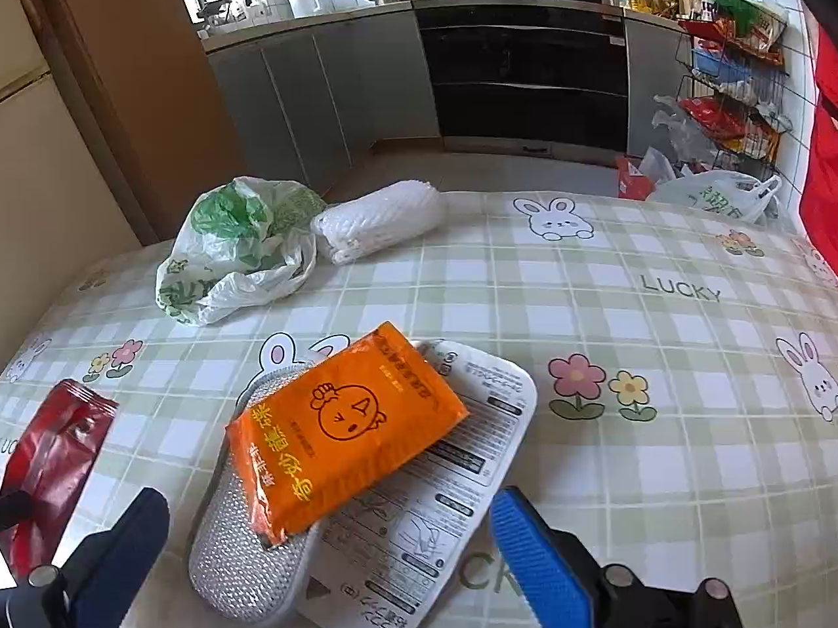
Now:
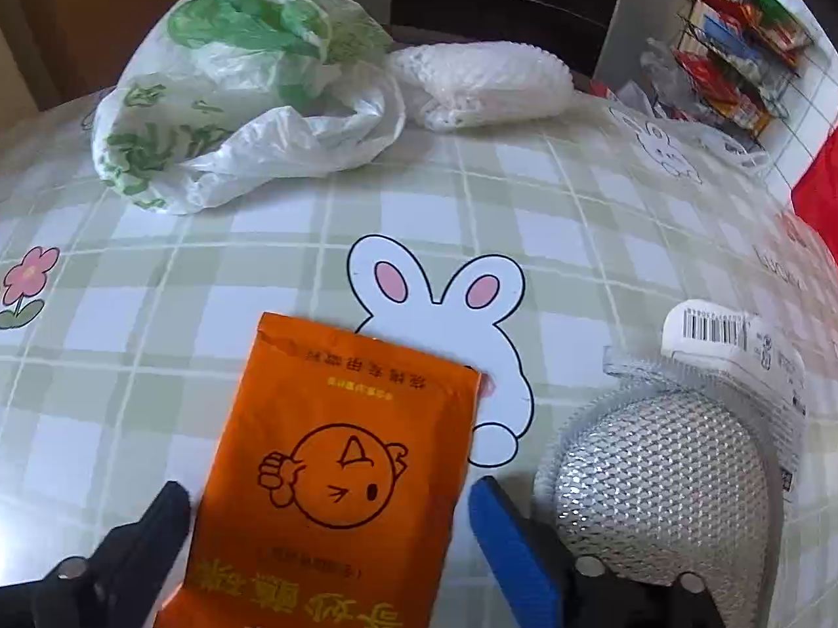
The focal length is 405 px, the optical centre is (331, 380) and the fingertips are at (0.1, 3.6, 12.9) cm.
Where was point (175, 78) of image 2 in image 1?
[192, 255]
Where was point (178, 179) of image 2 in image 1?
[195, 309]
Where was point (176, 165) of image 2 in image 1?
[195, 301]
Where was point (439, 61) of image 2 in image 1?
[330, 221]
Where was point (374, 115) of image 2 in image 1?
[293, 264]
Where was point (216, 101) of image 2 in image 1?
[212, 266]
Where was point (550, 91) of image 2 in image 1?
[408, 217]
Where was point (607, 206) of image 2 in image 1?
[443, 288]
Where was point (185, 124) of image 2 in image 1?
[200, 279]
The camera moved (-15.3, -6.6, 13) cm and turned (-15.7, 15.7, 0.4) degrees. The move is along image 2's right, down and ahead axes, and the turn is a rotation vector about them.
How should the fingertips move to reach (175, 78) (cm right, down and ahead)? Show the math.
Match in image 1: (192, 255)
Lens distortion: too large to triangulate
Depth ≈ 14.5 cm
Right of the camera ≈ -7.5 cm
Down from the camera ≈ -14.6 cm
From the fingertips = (right, down, depth) - fingertips = (-7.5, -14.6, 14.5) - (0.1, 3.6, 12.9) = (-7.6, -18.2, 1.6) cm
Is that point where the fingertips would close? no
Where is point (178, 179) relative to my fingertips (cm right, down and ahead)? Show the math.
Match in image 1: (195, 309)
Lens distortion: large, but it has little effect on this depth
Without the rotation = (195, 309) rotated by (15.7, -15.7, -0.4) degrees = (30, 164)
Shift in x = 30 - 178 = -148 px
Pixels from centre = 30 - 331 = -301 px
Depth = (focal length · move right - pixels from centre · move ahead) / shift = (405 · (-15.3) - (-301) · 13) / (-148) = (-6196.5 - (-3913)) / (-148) = -2283.5 / (-148) = 15.4 cm
Right of the camera ≈ -6.8 cm
Down from the camera ≈ -8.8 cm
From the fingertips = (right, down, depth) - fingertips = (-6.8, -8.8, 15.4) - (0.1, 3.6, 12.9) = (-6.9, -12.4, 2.5) cm
Is that point where the fingertips would close? no
